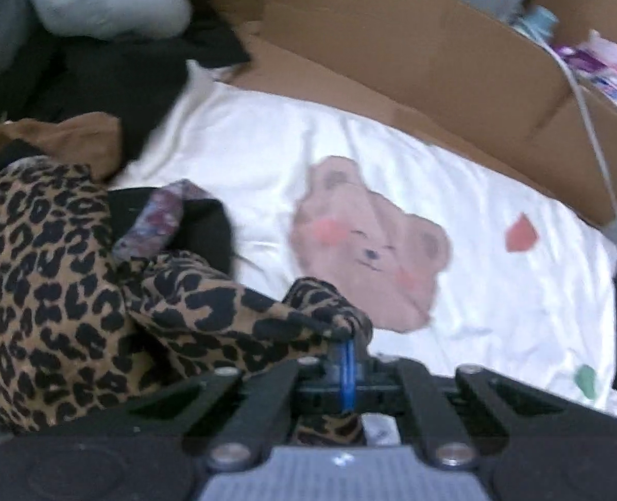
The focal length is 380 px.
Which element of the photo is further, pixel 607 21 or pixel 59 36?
pixel 607 21

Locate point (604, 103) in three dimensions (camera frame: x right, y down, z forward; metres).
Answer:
(0.415, -0.211, 0.387)

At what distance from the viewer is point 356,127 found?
53.1cm

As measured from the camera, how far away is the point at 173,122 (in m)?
0.457

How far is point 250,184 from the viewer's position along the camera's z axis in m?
0.464

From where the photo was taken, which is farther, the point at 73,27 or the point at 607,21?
the point at 607,21

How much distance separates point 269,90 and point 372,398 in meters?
0.558

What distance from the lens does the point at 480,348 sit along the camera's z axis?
426mm

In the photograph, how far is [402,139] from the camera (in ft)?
1.767

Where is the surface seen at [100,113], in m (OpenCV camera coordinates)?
(-0.252, -0.161, 0.385)

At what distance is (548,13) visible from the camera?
0.427 metres

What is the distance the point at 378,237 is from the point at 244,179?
0.182 m

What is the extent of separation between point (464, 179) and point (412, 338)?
0.857 feet

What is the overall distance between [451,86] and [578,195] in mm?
296

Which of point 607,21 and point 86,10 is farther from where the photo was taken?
point 607,21

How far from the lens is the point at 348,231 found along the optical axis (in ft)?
1.512

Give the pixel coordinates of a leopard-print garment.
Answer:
[38, 280]

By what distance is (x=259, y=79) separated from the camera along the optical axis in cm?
56.8

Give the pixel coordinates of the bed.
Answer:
(476,208)
